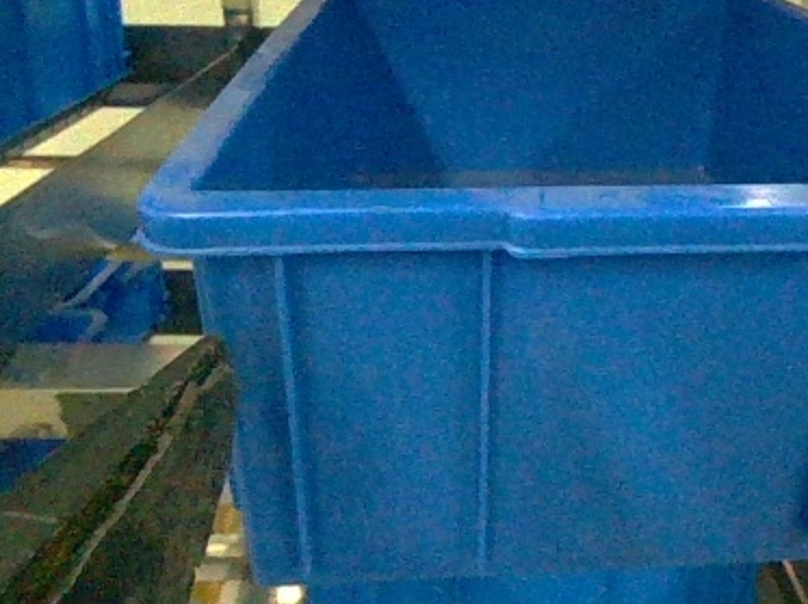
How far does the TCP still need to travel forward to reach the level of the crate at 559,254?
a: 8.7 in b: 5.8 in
b: 5.8 in
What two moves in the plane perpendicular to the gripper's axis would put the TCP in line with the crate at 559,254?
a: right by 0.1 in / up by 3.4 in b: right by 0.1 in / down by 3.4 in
b: right by 0.1 in / down by 3.4 in
